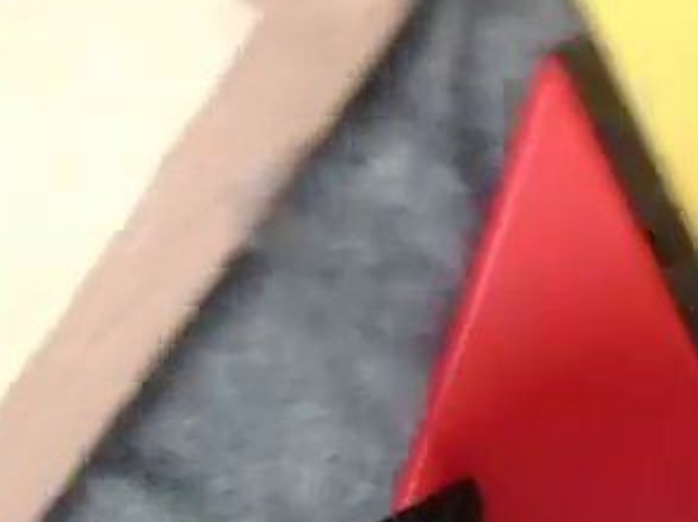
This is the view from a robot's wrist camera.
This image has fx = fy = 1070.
Between the red triangle seen at (587, 463) and pixel (373, 385), the distance is 25 millimetres.
In camera coordinates, the tray seen at (198, 228) has a depth of 106 millimetres.
Of the two, pixel (373, 385) and pixel (305, 24), the farther is pixel (373, 385).
The red triangle seen at (587, 463) sits 113 millimetres from the camera.
The z-distance from the camera to pixel (81, 233) is 117 millimetres.
